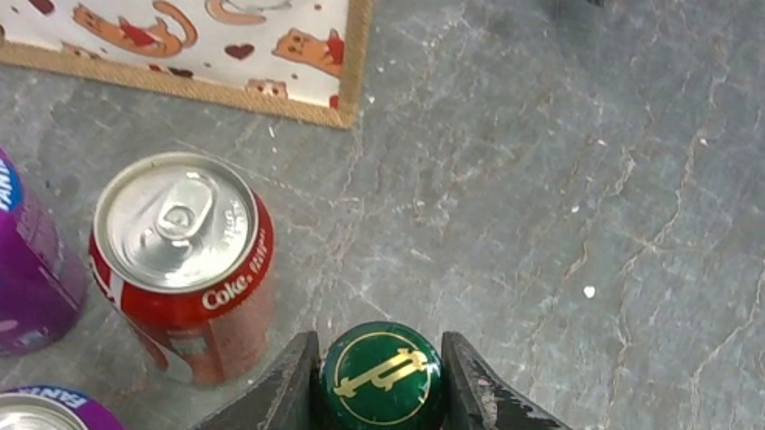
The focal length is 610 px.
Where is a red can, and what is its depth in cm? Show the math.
Pixel: (183, 232)
Edge pixels: (92, 269), (270, 269)
Size in pixels = 270 - 92 = 178 px
Physical size ~ 5.9 cm
Depth = focal length * physical size / size in pixels = 610 * 5.9 / 178 = 20.2 cm
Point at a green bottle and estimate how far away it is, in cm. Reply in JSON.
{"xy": [378, 399], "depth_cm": 11.6}
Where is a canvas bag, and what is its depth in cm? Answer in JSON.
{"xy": [231, 0], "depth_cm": 28.8}
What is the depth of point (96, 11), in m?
0.303
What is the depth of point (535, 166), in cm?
38.5
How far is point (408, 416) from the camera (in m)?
0.115
